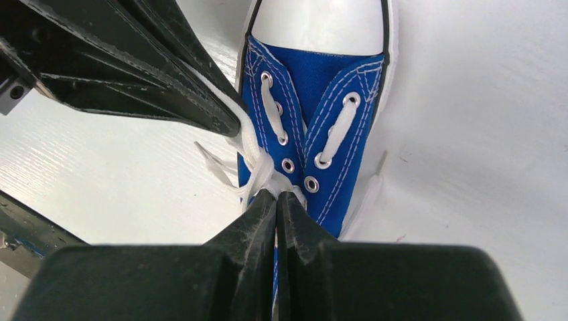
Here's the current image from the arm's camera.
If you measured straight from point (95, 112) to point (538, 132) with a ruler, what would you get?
23.3 cm

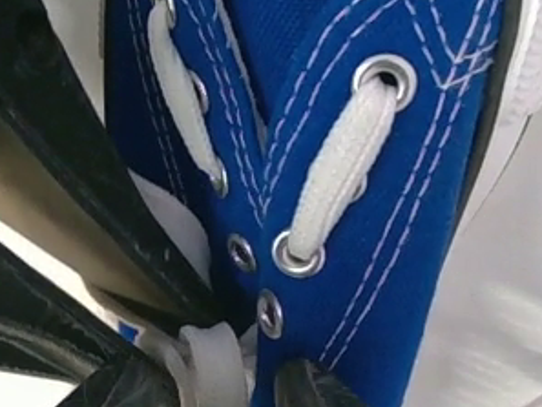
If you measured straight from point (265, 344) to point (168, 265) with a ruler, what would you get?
2.5 cm

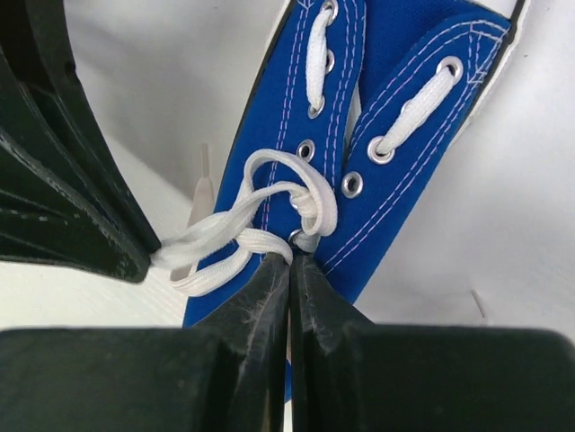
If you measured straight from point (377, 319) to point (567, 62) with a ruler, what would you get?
13.6 cm

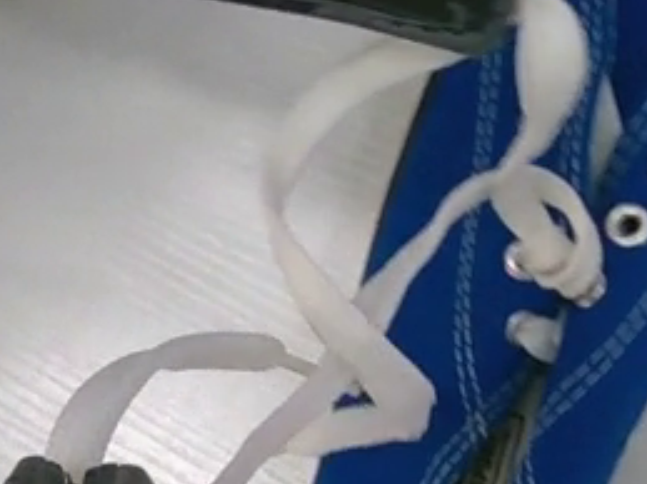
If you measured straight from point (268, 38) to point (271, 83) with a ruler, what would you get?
1.3 cm

